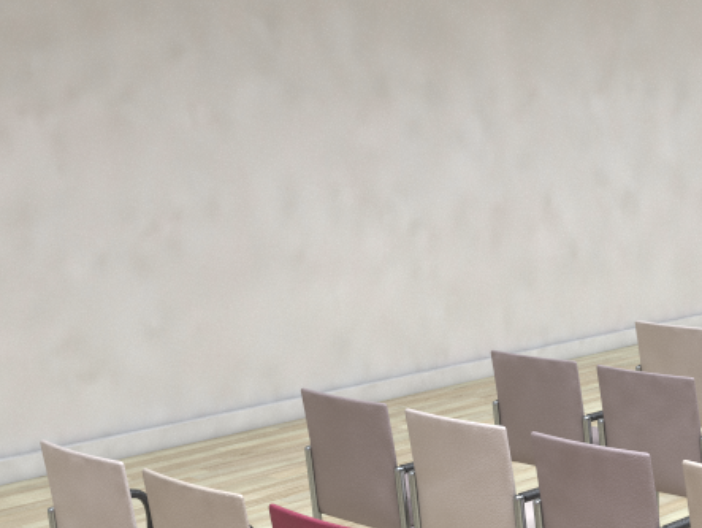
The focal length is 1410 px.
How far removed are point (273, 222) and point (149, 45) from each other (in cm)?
150

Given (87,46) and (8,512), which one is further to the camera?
(87,46)

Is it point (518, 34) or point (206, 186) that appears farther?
point (518, 34)

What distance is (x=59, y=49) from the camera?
303 inches

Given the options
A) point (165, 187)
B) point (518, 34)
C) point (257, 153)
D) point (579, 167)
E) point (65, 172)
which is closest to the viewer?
point (65, 172)

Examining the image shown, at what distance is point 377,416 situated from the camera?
534 centimetres

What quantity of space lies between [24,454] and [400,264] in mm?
3282

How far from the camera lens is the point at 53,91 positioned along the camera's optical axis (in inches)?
303

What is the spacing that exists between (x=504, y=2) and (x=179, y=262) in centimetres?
370

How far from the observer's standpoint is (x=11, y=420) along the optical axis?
25.1 feet

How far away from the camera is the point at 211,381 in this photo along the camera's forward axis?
343 inches

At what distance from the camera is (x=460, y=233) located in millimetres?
10451

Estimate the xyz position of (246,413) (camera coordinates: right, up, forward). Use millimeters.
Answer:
(-659, -927, 8880)

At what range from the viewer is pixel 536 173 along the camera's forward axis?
11.1 meters

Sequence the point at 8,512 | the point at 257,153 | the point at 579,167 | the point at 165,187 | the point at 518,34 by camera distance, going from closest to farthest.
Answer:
the point at 8,512
the point at 165,187
the point at 257,153
the point at 518,34
the point at 579,167

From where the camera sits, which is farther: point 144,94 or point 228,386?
point 228,386

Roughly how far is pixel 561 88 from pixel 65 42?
4.85 metres

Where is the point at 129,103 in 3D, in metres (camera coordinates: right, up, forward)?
(-1.29, 0.93, 8.09)

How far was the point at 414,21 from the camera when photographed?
32.6ft

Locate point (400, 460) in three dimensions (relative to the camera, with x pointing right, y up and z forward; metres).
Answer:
(0.27, -1.10, 8.16)

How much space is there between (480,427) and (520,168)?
20.2ft

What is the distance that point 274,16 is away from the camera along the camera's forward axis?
8918mm

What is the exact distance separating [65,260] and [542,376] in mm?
2910
